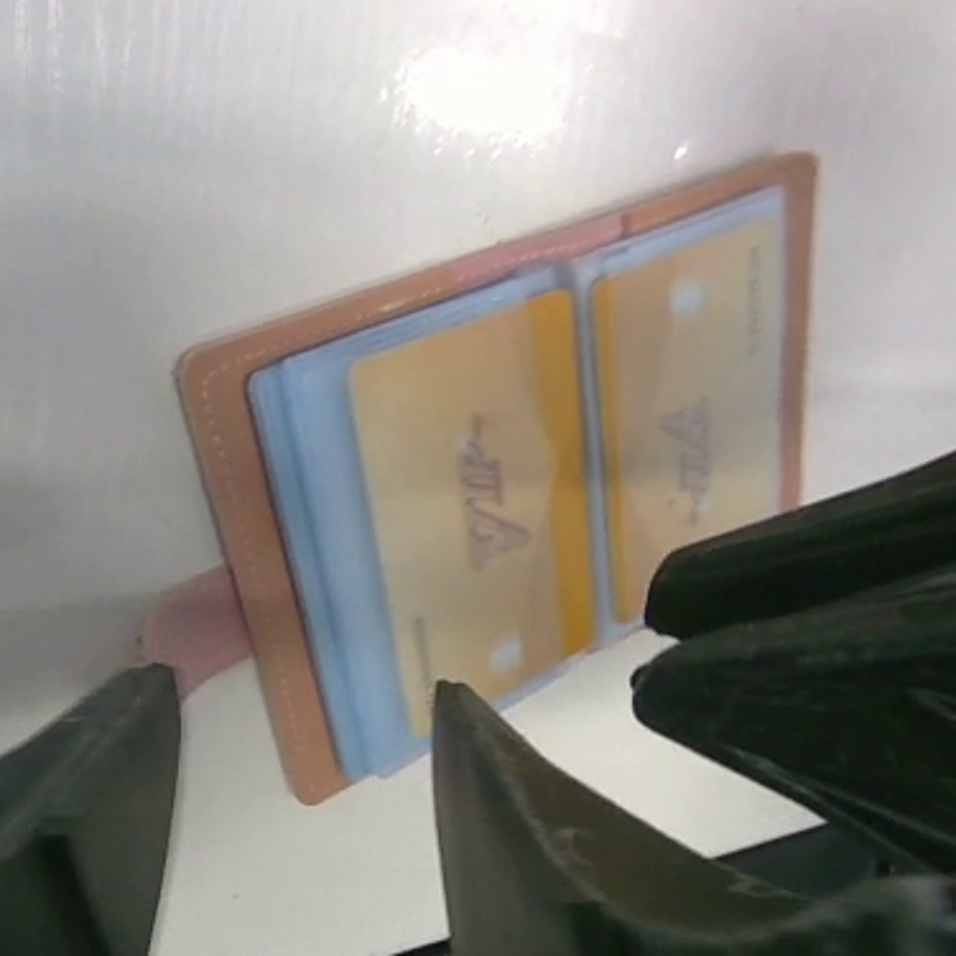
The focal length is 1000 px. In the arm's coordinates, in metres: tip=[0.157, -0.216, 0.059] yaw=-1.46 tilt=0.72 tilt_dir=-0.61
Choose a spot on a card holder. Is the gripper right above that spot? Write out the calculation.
Card holder: pixel (360, 421)
Going straight down, the gripper lands at: (181, 583)
Error right in the picture ≈ 0.037 m
Error up in the picture ≈ 0.028 m
Picture right, in the arm's axes = (cos(yaw), sin(yaw)) = (cos(-1.46), sin(-1.46)) = (0.111, -0.994)
Picture up, in the arm's axes = (-sin(yaw), cos(yaw)) = (0.994, 0.111)
Move = error right × picture right + error up × picture up = 0.037 × (0.111, -0.994) + 0.028 × (0.994, 0.111) = (0.032, -0.034) m
Target = tip + move = (0.157, -0.216) + (0.032, -0.034) = (0.189, -0.250) m
Length of the move = √(0.032² + (-0.034)²) = 0.047 m
Lined up (within 0.02 m)? 0.047 ≥ 0.02, so no
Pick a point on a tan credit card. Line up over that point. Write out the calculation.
Tan credit card: pixel (467, 414)
Going straight down, the gripper lands at: (181, 583)
Error right in the picture ≈ 0.062 m
Error up in the picture ≈ 0.027 m
Picture right, in the arm's axes = (cos(yaw), sin(yaw)) = (cos(-1.46), sin(-1.46)) = (0.111, -0.994)
Picture up, in the arm's axes = (-sin(yaw), cos(yaw)) = (0.994, 0.111)
Move = error right × picture right + error up × picture up = 0.062 × (0.111, -0.994) + 0.027 × (0.994, 0.111) = (0.034, -0.059) m
Target = tip + move = (0.157, -0.216) + (0.034, -0.059) = (0.191, -0.275) m
Length of the move = √(0.034² + (-0.059)²) = 0.068 m
Already lined up (within 0.02 m)? 0.068 ≥ 0.02, so no
